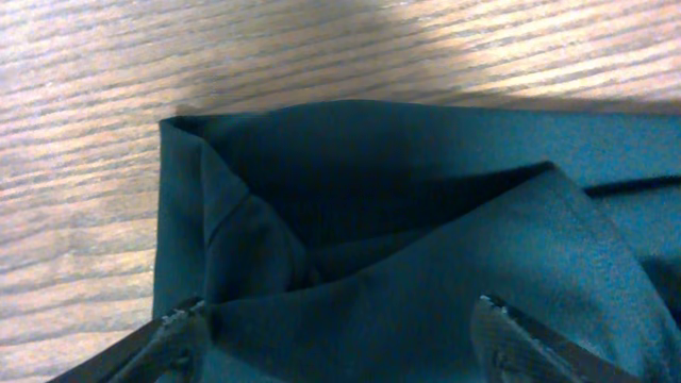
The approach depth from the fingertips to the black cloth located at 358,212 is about 5.0 centimeters.
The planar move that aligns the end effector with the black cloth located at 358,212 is 0.7 centimeters right and 0.4 centimeters up.
